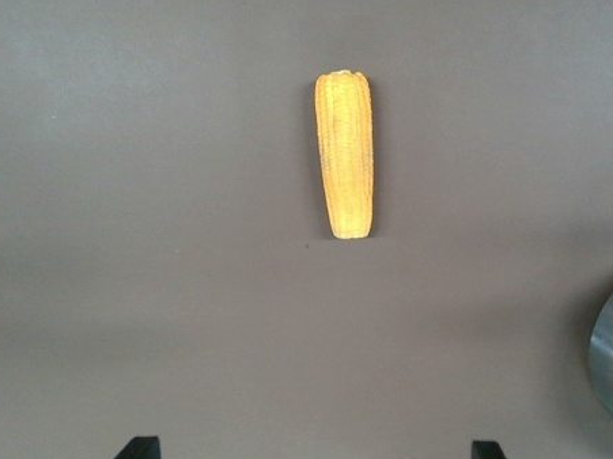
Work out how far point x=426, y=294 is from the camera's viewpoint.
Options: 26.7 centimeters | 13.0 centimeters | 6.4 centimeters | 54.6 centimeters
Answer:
54.6 centimeters
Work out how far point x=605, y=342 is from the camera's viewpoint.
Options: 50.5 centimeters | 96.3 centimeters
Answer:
50.5 centimeters
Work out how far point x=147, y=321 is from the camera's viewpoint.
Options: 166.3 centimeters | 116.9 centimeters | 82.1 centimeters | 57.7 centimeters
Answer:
57.7 centimeters
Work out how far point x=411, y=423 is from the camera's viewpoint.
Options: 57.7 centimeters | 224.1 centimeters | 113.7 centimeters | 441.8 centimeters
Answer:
57.7 centimeters
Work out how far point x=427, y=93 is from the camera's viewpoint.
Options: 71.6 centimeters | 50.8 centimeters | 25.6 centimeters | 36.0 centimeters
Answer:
50.8 centimeters
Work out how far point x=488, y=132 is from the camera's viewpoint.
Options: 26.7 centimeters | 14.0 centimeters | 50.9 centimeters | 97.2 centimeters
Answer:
50.9 centimeters
